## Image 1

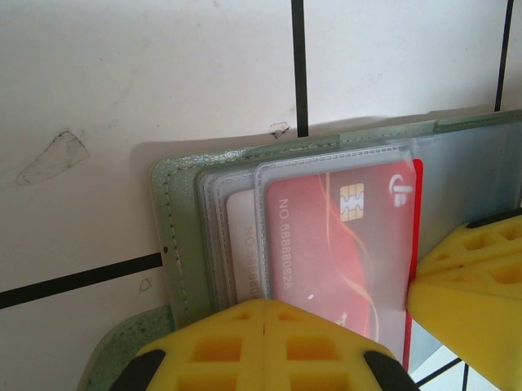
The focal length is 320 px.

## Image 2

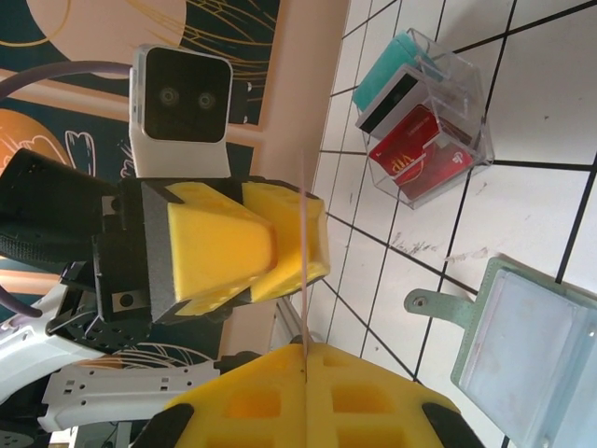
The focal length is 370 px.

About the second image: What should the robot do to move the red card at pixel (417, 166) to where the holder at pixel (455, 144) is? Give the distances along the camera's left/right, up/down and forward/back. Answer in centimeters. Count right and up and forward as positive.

[1.7, 1.0, -3.8]

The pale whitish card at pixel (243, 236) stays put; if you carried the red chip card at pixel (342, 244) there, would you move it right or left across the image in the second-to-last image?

left

